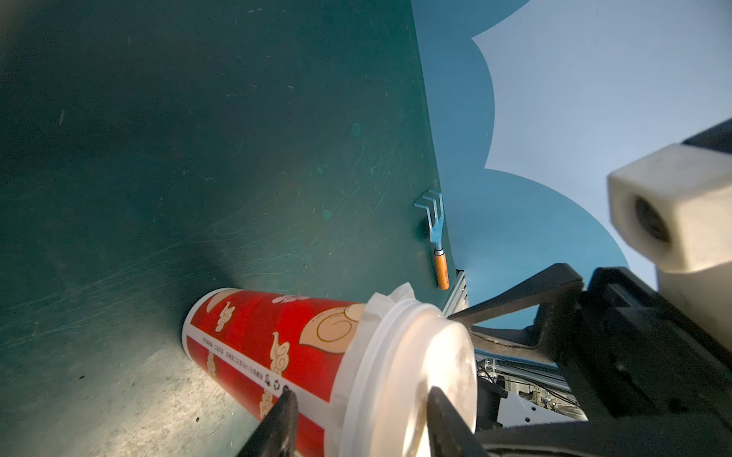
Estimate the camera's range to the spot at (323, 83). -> I'd estimate 27.5 centimeters.
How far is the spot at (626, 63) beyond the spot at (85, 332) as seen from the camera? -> Depth difference is 19.6 centimeters.
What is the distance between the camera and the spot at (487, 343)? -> The depth is 16.5 centimeters.
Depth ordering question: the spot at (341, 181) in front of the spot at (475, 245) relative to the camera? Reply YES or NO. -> YES
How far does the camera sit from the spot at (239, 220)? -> About 21.4 centimeters from the camera.
